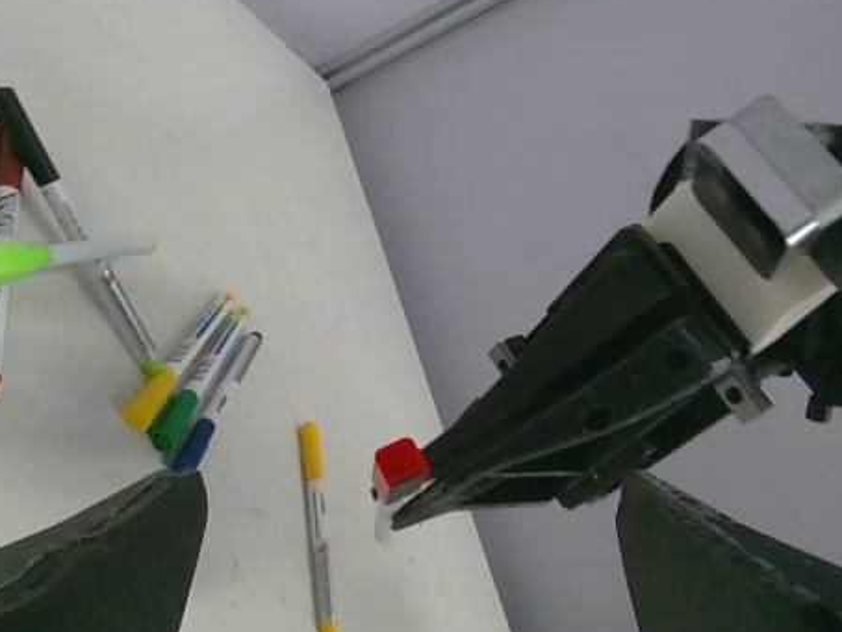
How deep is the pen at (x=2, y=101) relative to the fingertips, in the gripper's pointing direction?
about 20.9 cm
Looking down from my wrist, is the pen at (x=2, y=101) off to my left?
yep
